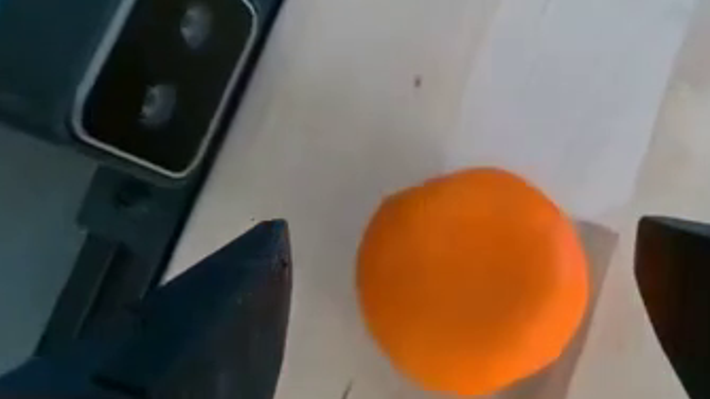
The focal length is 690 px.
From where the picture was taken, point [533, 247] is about 12 cm away.
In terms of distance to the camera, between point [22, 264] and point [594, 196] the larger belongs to point [22, 264].
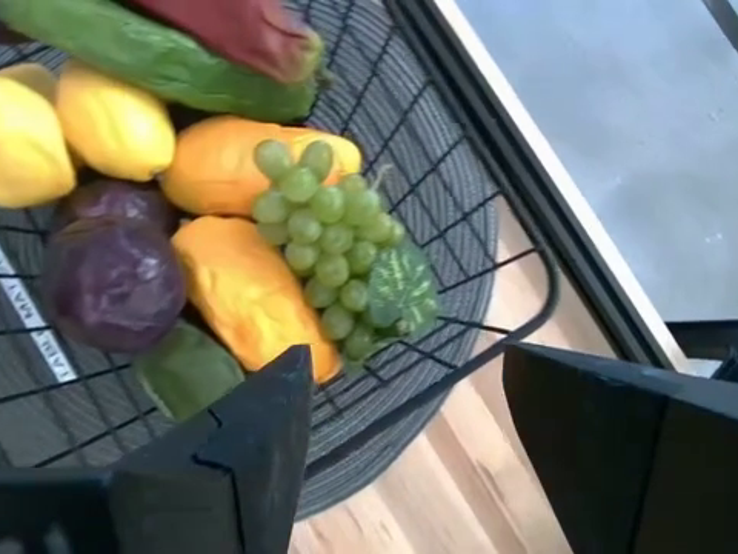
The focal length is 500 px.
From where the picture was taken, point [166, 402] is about 26 cm away.
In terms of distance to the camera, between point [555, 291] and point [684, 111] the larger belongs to point [684, 111].
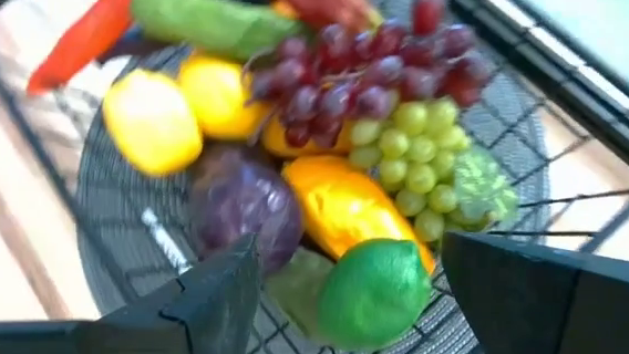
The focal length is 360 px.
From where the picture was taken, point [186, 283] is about 7 cm away.
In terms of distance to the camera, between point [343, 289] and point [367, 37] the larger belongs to point [367, 37].
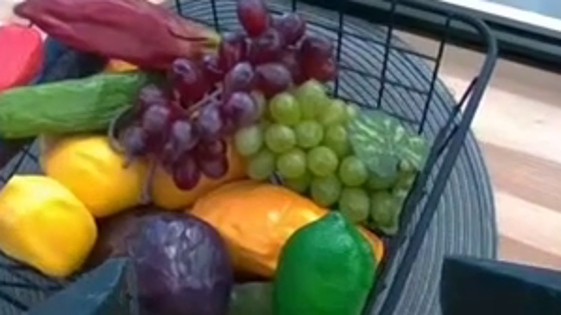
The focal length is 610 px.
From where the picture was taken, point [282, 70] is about 34 cm away.
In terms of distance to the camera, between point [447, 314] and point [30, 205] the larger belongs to point [30, 205].
